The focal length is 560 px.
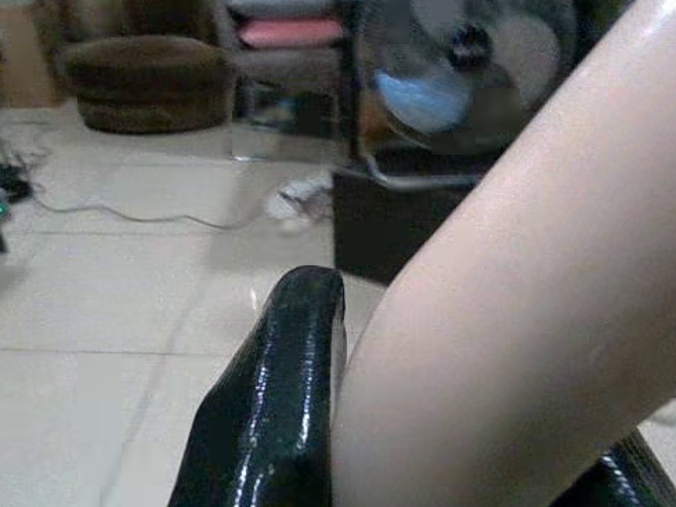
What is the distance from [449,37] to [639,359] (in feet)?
3.50

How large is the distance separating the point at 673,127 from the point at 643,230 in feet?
0.04

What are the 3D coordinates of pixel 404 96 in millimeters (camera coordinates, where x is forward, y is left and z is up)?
(1105, -132, 313)

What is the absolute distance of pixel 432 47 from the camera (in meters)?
1.06

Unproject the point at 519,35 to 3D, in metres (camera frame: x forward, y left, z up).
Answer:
(1.039, -0.342, 0.412)

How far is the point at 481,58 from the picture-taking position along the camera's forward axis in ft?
3.40

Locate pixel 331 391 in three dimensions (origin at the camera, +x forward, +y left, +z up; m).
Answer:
(0.067, 0.001, -0.016)

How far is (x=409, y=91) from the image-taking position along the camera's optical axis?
1097mm

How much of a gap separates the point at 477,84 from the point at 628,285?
3.557 feet

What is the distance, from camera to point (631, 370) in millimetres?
71

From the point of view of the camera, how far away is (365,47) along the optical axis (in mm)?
1099

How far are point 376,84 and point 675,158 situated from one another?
43.64 inches

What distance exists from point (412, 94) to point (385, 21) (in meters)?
0.15

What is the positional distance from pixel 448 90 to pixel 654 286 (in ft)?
3.53

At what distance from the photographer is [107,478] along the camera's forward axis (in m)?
0.95

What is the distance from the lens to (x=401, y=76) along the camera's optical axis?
109.6cm

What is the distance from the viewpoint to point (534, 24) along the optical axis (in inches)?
40.65

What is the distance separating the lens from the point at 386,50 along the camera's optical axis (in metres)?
1.09
